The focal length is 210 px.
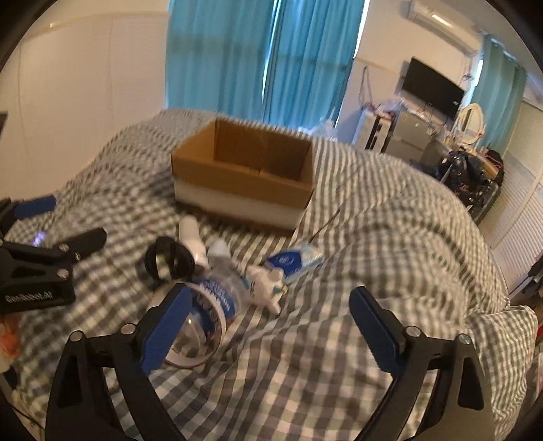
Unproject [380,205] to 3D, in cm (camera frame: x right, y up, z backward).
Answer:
(21.4, 4.3, -37.0)

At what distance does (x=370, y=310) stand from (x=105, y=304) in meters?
0.240

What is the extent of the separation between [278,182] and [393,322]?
0.237 metres

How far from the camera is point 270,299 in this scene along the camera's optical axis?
234 millimetres

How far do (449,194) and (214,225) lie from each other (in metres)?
0.565

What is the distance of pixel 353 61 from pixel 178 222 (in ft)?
7.799

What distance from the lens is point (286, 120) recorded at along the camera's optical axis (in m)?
2.317

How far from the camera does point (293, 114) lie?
2.250 meters

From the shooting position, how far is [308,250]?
0.304 m

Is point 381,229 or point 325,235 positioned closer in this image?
point 381,229

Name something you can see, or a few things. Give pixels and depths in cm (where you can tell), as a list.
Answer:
- clear water bottle (217,295)
- white plush toy (266,283): 23.7 cm
- blue tissue pack (292,260): 29.1 cm
- open cardboard box (244,176): 28.0 cm
- television (431,87)
- black ring (168,260)

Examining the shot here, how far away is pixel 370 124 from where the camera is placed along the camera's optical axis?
1.613 meters

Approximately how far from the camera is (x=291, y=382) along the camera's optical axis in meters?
0.134

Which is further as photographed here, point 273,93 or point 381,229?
point 273,93

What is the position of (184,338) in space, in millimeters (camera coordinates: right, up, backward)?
(-86, -110, -174)

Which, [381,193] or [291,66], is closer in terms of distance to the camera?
[381,193]

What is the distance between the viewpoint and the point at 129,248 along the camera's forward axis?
0.735ft

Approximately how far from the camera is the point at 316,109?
213.0 centimetres
